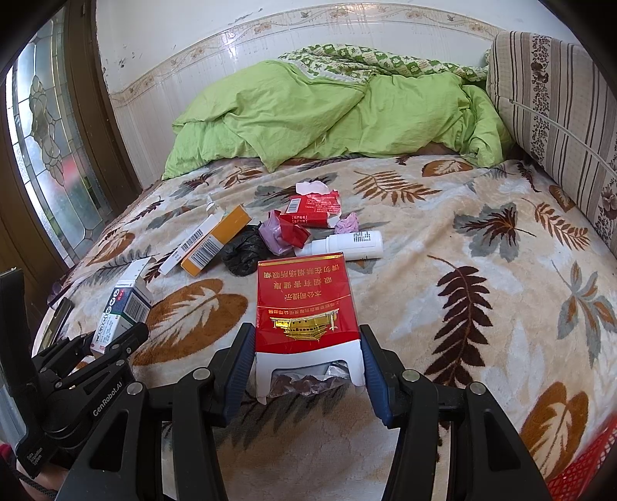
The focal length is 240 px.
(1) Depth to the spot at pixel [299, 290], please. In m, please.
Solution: 0.134m
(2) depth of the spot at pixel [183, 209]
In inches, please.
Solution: 17.6in
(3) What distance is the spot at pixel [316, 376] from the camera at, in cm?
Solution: 10.7cm
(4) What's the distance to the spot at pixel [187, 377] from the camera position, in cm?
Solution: 7.3cm
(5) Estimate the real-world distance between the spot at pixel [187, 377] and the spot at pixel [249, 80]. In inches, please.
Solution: 29.1in
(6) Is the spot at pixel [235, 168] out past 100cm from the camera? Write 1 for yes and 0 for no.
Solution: 0
